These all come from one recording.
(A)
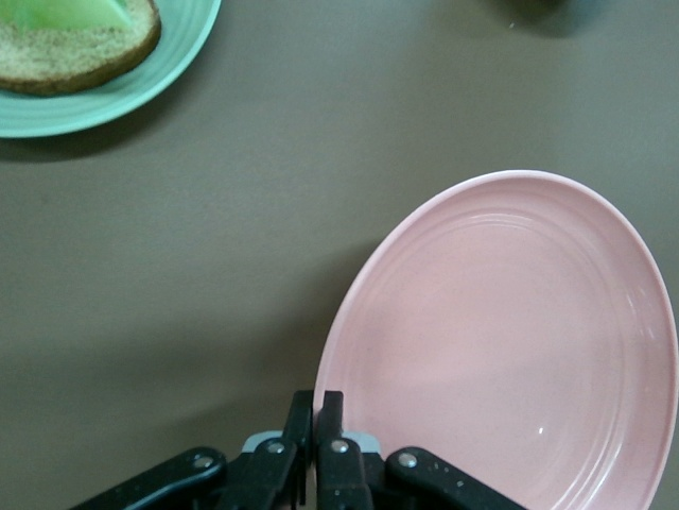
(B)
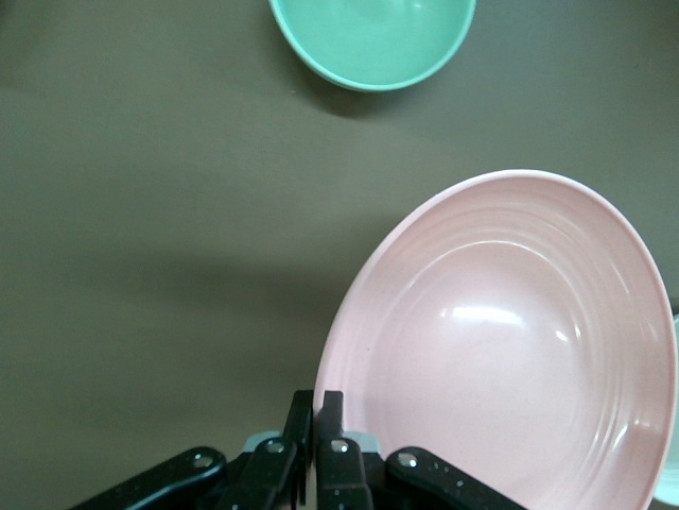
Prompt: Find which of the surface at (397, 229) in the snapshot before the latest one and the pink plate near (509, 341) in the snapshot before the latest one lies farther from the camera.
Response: The pink plate near (509, 341) in the snapshot before the latest one

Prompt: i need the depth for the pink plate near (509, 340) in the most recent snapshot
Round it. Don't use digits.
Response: Nineteen centimetres

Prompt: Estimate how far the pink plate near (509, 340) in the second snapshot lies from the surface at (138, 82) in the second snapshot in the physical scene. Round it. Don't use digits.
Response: Thirty centimetres

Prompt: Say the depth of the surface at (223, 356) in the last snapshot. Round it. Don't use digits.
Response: Thirty-three centimetres

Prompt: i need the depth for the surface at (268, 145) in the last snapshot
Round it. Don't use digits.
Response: Thirty-one centimetres

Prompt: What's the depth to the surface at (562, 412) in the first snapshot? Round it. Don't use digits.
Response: Twenty centimetres

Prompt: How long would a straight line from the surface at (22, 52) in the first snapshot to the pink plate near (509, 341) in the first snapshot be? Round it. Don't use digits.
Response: Twenty-six centimetres

